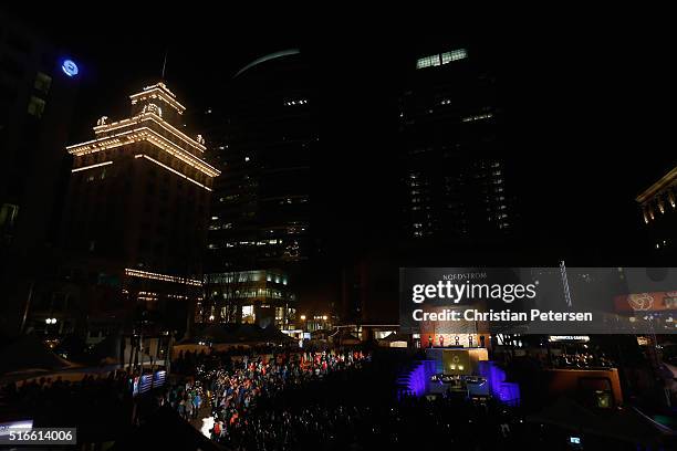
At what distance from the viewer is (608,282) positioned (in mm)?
38719

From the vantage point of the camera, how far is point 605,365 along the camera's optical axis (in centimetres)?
1777

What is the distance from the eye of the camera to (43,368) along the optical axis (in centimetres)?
994

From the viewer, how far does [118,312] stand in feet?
130

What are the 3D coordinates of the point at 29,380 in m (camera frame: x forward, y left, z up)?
(16.39, 13.71, -6.89)

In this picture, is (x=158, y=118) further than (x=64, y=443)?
Yes

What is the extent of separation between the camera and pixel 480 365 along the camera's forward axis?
22.4m

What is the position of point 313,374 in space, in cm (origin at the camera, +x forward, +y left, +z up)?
(1928, 130, -776)

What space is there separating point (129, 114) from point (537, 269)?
222 feet

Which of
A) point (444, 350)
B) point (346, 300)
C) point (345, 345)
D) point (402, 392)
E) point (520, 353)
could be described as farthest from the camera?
point (346, 300)

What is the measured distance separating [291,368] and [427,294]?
10791mm

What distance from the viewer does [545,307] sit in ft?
89.4

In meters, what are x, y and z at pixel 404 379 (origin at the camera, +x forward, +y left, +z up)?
(20.58, -3.67, -8.59)

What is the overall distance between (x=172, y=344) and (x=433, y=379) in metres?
16.9

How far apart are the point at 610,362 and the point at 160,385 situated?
73.4 feet

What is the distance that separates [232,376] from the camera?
18.2 metres

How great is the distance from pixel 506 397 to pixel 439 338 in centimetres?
852

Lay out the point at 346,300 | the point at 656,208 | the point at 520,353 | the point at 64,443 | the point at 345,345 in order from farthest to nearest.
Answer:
the point at 346,300 → the point at 656,208 → the point at 345,345 → the point at 520,353 → the point at 64,443

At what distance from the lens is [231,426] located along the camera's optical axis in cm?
1041

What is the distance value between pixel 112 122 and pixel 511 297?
236 feet

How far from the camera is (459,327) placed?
2684 cm

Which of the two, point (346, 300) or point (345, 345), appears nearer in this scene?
point (345, 345)

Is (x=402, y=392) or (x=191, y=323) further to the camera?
(x=191, y=323)
